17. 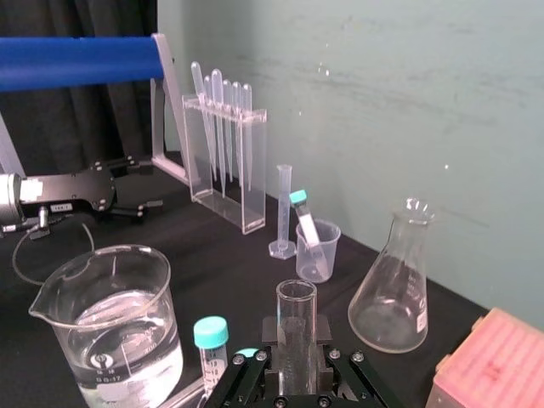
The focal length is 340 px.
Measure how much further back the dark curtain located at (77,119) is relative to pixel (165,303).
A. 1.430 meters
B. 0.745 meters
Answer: B.
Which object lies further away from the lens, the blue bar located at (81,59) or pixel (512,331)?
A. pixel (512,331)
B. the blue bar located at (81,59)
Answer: B.
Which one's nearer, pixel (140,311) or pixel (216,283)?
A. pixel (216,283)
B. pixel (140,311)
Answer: B.
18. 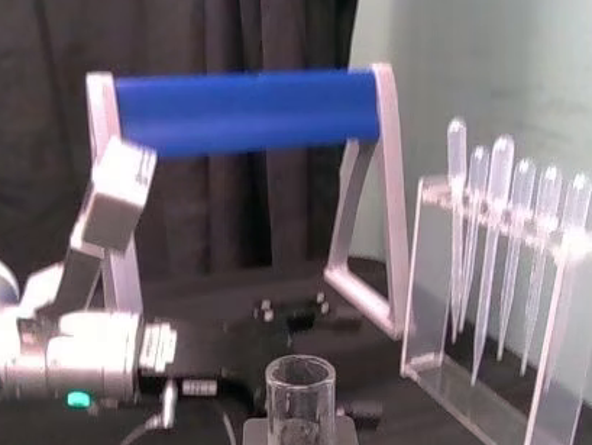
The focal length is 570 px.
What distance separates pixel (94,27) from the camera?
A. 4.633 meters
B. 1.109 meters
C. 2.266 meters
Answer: B.
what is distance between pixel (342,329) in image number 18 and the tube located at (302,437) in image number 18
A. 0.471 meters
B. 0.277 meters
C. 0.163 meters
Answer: B.
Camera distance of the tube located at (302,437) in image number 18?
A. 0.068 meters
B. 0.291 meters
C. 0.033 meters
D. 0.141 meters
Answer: D.
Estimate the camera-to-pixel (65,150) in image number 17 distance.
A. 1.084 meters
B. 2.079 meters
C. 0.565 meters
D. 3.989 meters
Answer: A.
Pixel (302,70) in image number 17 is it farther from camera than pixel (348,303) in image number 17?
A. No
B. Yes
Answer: B.
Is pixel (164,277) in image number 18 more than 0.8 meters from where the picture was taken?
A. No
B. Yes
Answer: B.
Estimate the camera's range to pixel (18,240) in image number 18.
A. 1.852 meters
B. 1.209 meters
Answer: B.
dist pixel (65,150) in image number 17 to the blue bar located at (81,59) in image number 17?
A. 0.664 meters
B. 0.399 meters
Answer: A.
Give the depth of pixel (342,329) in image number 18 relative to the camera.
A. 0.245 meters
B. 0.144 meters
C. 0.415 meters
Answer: C.
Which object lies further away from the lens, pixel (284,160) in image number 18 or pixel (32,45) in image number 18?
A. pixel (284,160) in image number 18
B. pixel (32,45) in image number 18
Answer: B.
